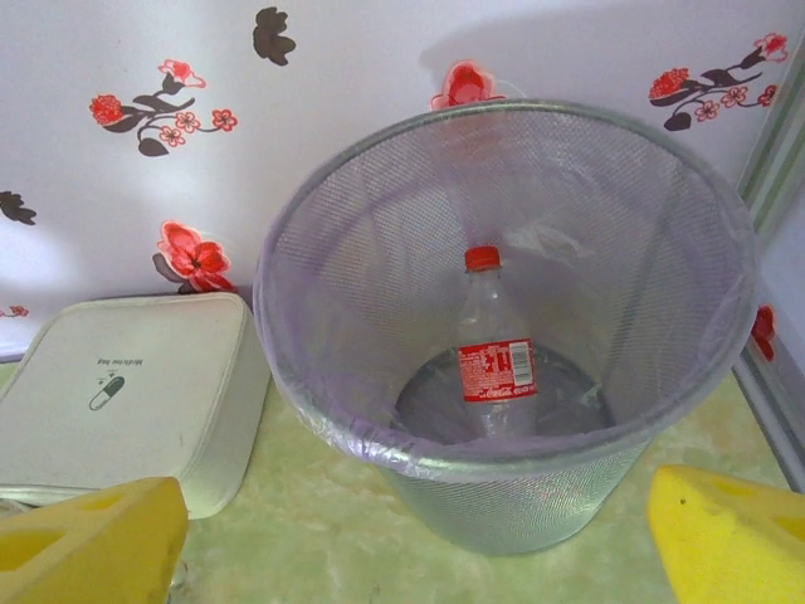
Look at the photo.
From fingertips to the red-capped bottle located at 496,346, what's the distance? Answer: 306 mm
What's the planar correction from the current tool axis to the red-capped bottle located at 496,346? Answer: 70 mm right, then 123 mm down
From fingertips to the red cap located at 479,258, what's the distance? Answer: 340 mm
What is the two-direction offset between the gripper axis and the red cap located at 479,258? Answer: 61 mm right, then 69 mm down
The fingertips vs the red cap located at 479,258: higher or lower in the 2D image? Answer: lower
